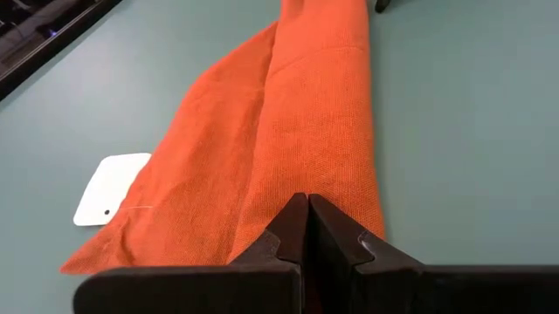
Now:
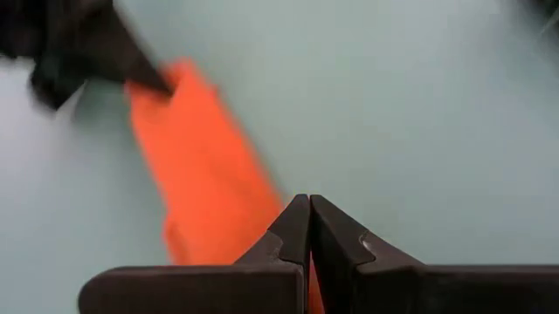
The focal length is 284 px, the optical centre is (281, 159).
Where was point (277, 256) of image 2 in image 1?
on the gripper
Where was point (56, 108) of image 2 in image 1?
out of view
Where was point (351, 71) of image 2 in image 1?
out of view
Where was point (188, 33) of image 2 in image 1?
out of view
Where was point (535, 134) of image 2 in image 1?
out of view
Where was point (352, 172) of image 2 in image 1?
out of view
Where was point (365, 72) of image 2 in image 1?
out of view
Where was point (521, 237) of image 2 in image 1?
out of view
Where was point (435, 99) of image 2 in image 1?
out of view
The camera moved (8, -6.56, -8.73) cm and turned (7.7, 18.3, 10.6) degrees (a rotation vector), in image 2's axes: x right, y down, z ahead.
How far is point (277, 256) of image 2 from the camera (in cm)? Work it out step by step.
Match in image 1: it moves with the camera, so can't triangulate
Estimated depth ~ 6.1 cm
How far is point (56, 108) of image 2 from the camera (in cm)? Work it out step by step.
Match in image 1: out of view, so can't triangulate
Estimated depth ~ 23.0 cm
